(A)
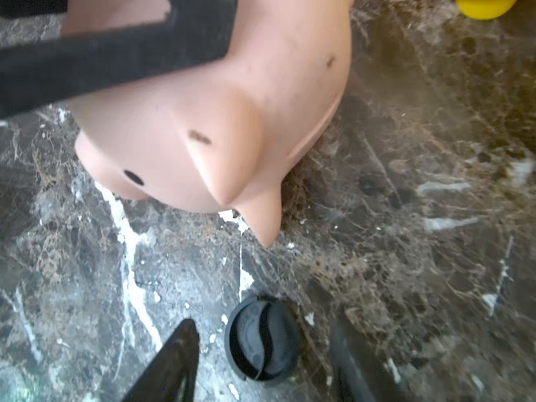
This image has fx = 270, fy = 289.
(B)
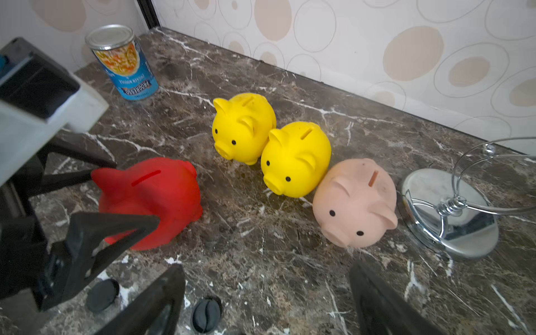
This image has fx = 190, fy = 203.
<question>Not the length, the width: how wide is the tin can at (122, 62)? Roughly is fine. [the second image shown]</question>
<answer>8 centimetres.</answer>
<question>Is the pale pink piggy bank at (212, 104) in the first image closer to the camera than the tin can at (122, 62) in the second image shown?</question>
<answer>Yes.</answer>
